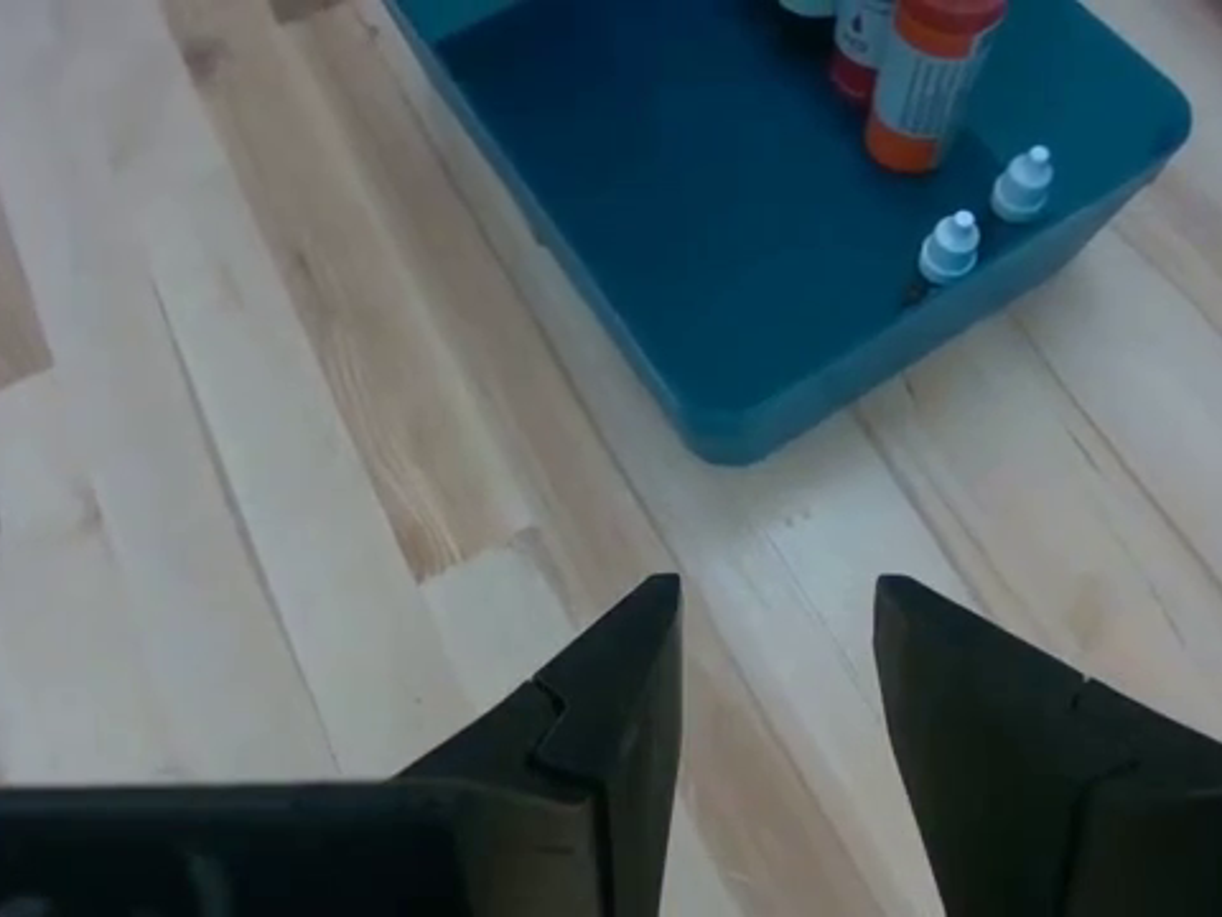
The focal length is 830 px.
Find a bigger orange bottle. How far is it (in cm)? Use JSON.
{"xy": [938, 49], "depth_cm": 27.1}
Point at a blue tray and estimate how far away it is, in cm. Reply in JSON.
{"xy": [660, 123], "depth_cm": 33.7}
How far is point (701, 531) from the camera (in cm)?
27.8
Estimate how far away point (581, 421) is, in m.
0.293
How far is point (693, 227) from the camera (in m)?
0.319
